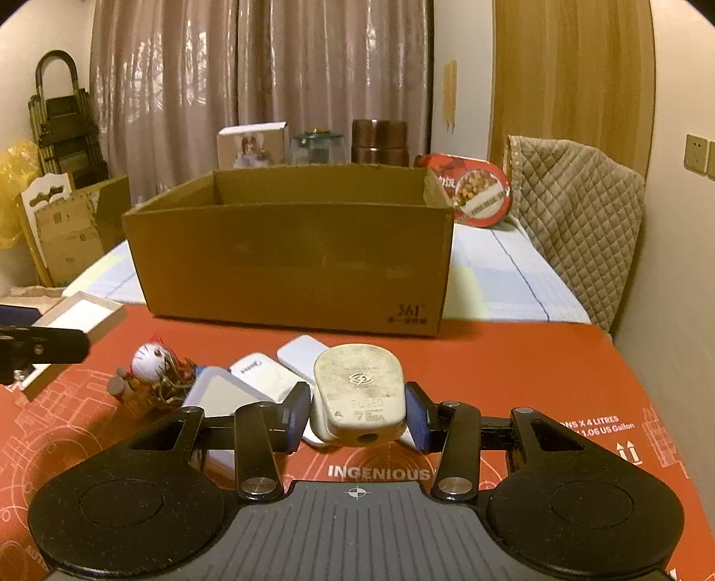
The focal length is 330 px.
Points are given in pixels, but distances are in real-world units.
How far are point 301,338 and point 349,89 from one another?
4.505ft

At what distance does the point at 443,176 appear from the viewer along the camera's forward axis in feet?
1.96

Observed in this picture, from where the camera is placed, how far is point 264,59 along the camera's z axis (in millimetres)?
1164

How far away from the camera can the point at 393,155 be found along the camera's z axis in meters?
0.57

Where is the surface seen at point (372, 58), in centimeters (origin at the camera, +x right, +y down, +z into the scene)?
(6.7, -107.7, 114.1)

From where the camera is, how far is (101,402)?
9.21 inches

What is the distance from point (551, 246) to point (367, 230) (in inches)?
23.43

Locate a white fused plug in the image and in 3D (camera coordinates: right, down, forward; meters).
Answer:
(358, 389), at (0.000, 0.032, 0.132)

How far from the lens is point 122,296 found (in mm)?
392

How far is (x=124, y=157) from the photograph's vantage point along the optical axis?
55.73 inches

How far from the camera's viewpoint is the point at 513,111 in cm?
58.5

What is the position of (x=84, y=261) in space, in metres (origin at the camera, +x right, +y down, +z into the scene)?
(-1.043, -0.183, 0.954)

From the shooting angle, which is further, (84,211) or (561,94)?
(84,211)

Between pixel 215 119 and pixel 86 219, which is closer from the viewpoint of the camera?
pixel 86 219

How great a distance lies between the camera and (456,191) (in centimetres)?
59.3

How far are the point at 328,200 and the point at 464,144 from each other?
0.59m

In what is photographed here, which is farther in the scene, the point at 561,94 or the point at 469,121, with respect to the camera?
the point at 469,121

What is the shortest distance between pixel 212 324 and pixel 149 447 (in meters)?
0.30
